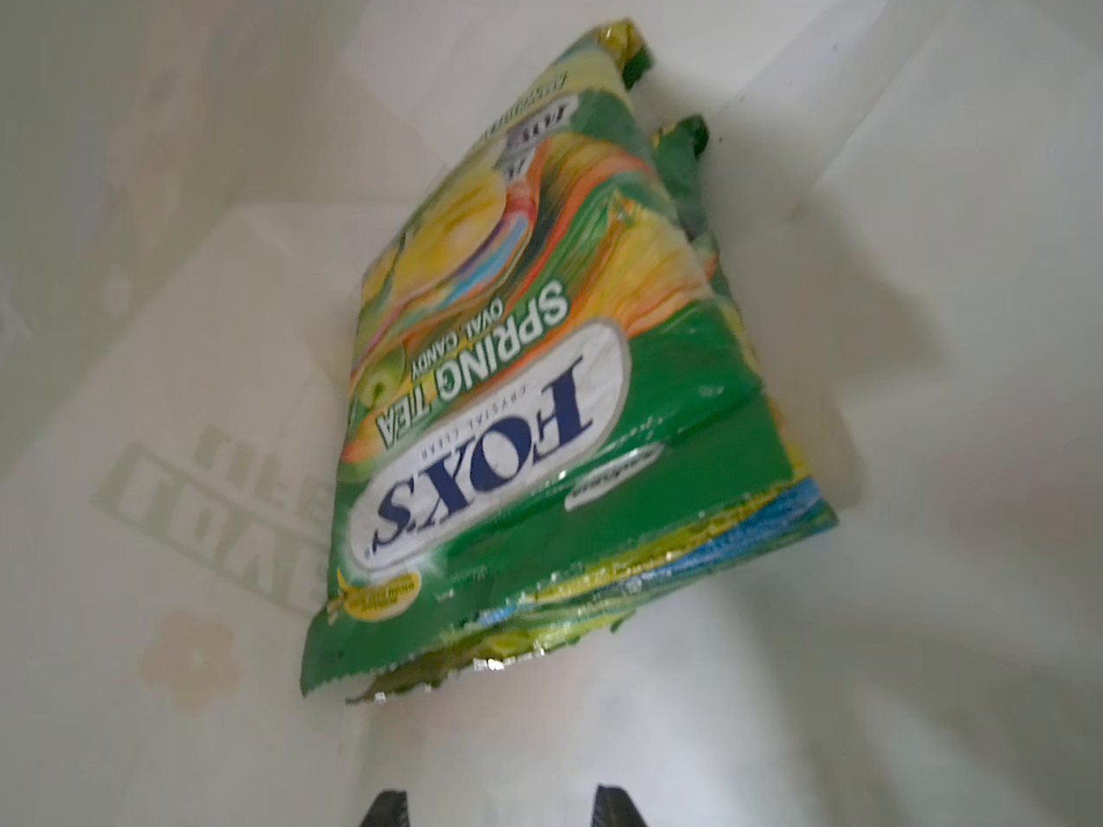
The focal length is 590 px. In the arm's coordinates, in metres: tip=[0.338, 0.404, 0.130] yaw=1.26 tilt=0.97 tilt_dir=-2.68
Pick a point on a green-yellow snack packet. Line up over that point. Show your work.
Green-yellow snack packet: pixel (507, 379)
Where the gripper would land: (761, 715)
Error right in the picture ≈ -0.032 m
Error up in the picture ≈ 0.086 m
Picture right, in the arm's axes = (cos(yaw), sin(yaw)) = (cos(1.26), sin(1.26)) = (0.306, 0.952)
Picture up, in the arm's axes = (-sin(yaw), cos(yaw)) = (-0.952, 0.306)
Move = error right × picture right + error up × picture up = -0.032 × (0.306, 0.952) + 0.086 × (-0.952, 0.306) = (-0.092, -0.004) m
Target = tip + move = (0.338, 0.404) + (-0.092, -0.004) = (0.246, 0.400) m
Length of the move = √((-0.092)² + (-0.004)²) = 0.092 m
Lined up before moving (within 0.02 m)? 0.092 ≥ 0.02, so no
